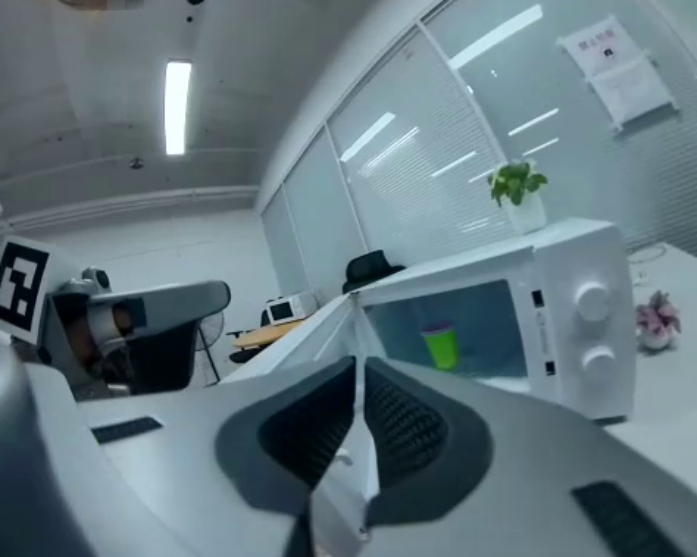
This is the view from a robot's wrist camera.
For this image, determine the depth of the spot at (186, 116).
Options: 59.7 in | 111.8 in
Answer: 59.7 in
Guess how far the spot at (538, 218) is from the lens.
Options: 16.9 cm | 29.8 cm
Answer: 29.8 cm
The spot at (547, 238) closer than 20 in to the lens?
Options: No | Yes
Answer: Yes
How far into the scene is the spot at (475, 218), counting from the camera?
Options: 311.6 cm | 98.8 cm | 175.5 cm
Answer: 98.8 cm
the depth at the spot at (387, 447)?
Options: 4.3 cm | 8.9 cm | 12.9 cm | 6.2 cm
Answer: 8.9 cm
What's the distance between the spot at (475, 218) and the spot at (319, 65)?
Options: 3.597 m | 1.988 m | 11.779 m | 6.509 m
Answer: 1.988 m
